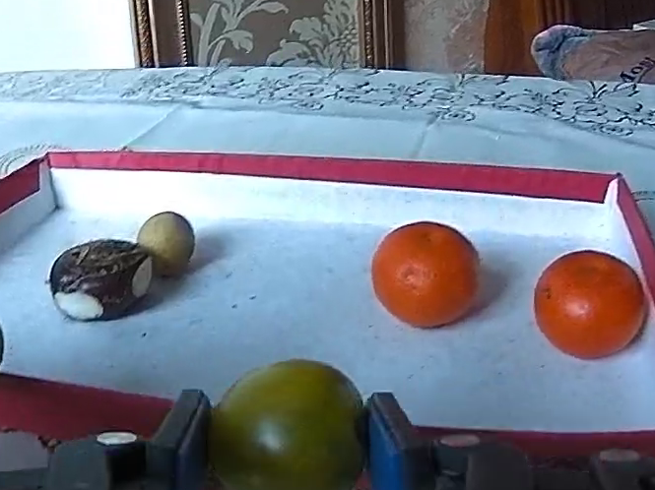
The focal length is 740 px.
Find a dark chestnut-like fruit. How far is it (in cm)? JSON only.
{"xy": [102, 277], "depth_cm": 29.7}
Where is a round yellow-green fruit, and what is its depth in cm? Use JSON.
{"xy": [287, 433], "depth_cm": 12.3}
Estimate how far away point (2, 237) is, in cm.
36.8
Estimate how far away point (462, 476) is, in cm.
9.2
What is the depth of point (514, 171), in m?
0.343
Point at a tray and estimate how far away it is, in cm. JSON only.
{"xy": [329, 172], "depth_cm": 36.8}
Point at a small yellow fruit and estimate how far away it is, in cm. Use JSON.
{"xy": [166, 243], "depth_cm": 32.8}
